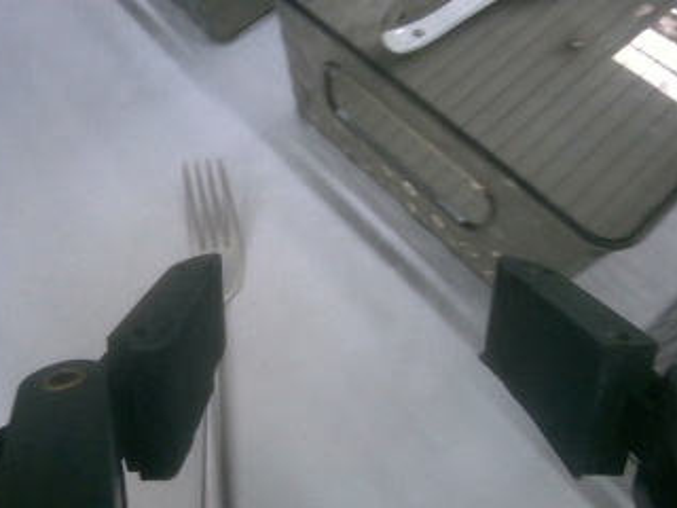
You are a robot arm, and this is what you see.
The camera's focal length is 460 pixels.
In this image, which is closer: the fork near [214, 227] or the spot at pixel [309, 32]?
spot at pixel [309, 32]
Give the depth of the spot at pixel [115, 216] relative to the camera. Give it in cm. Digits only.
22.0
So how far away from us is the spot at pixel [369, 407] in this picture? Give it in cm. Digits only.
18.7
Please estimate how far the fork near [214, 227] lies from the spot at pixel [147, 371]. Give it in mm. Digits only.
158
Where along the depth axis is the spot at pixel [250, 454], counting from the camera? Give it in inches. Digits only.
7.2
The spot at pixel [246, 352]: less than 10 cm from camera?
no
